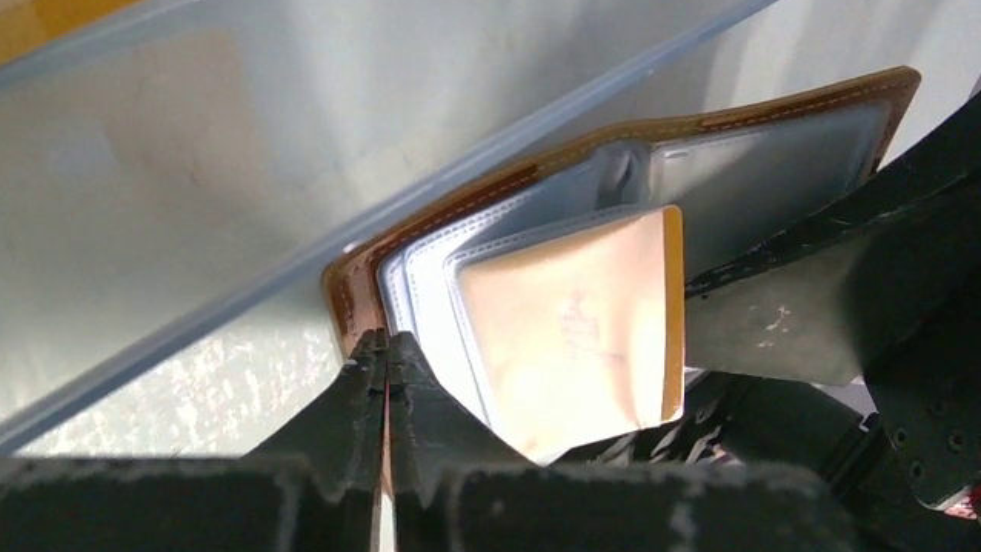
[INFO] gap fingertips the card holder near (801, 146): 12.0 cm
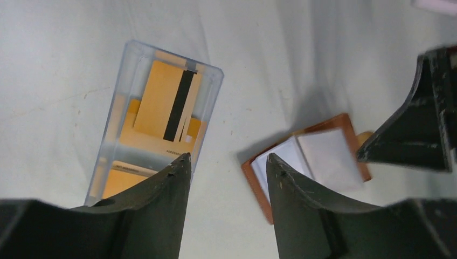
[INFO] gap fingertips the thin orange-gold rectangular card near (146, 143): 16.3 cm
